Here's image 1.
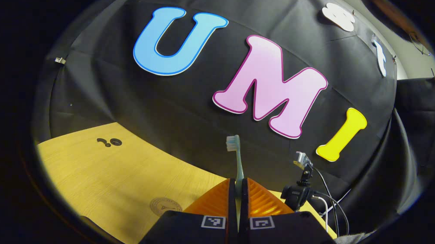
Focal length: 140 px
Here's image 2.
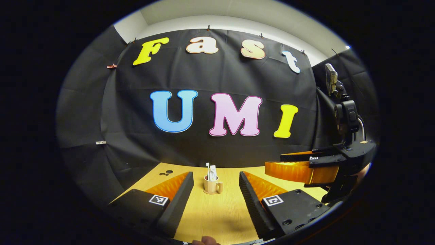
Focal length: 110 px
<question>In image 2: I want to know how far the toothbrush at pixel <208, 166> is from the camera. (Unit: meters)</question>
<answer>0.566</answer>
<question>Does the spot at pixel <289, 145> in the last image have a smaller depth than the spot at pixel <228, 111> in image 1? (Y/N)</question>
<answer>N</answer>
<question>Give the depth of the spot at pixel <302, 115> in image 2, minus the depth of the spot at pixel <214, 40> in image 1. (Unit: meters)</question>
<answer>0.366</answer>
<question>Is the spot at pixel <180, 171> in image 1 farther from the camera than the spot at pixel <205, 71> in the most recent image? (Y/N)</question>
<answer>N</answer>
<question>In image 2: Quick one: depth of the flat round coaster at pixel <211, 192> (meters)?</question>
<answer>0.507</answer>
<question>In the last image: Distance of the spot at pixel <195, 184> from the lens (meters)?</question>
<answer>0.585</answer>
